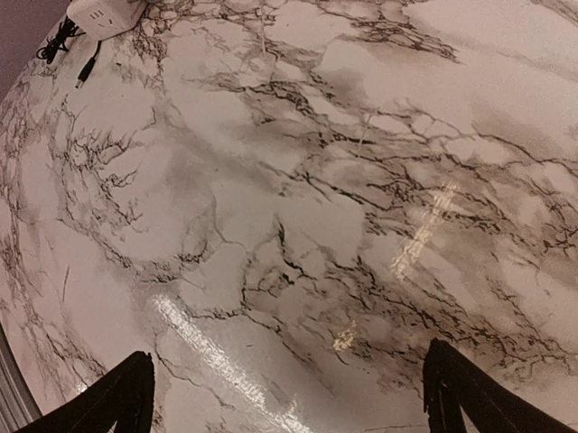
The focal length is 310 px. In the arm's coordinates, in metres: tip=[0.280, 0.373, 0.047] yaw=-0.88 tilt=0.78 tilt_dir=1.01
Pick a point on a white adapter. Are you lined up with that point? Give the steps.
White adapter: pixel (103, 18)
Spot straight below the gripper: (310, 353)
Error right in the image ~ -0.173 m
Error up in the image ~ 0.262 m
Image right, in the arm's axes = (cos(yaw), sin(yaw)) = (cos(-0.88), sin(-0.88)) = (0.637, -0.771)
Image up, in the arm's axes = (-sin(yaw), cos(yaw)) = (0.771, 0.637)
Move = error right * image right + error up * image up = -0.173 * (0.637, -0.771) + 0.262 * (0.771, 0.637) = (0.092, 0.300) m
Target = tip + move = (0.280, 0.373) + (0.092, 0.300) = (0.372, 0.673) m
Length of the move = sqrt(0.092**2 + 0.300**2) = 0.314 m
Lined up (within 0.02 m)? 0.314 >= 0.02, so no
